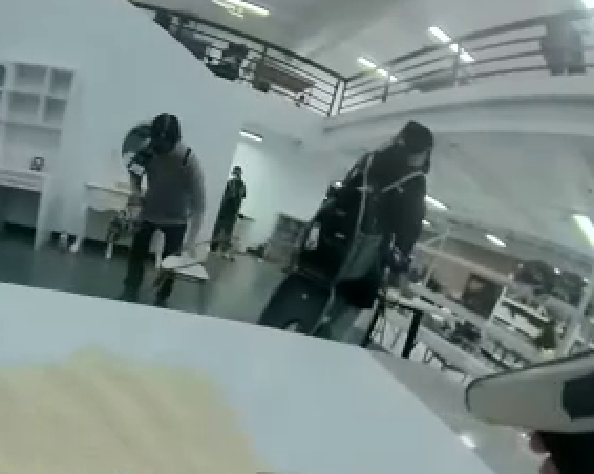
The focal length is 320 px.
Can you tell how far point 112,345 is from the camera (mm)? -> around 306 mm
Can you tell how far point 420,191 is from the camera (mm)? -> around 1392 mm
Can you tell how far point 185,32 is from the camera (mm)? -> around 4871 mm
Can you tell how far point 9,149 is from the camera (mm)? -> around 2558 mm
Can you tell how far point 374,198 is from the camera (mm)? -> around 1305 mm
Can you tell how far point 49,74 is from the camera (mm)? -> around 2609 mm
